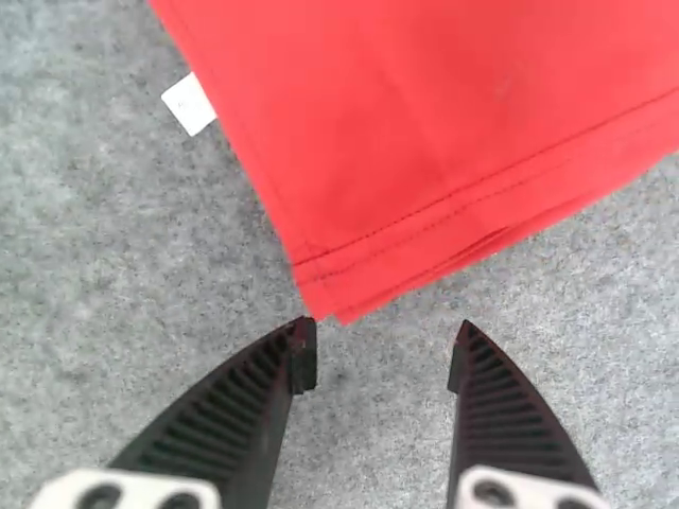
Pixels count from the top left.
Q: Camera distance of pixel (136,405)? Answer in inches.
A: 7.3 in.
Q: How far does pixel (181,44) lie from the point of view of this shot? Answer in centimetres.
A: 12.9 cm.
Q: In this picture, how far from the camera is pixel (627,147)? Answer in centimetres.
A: 14.5 cm.
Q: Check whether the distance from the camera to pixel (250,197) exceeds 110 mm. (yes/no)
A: Yes.
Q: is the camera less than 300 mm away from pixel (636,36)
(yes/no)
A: Yes.
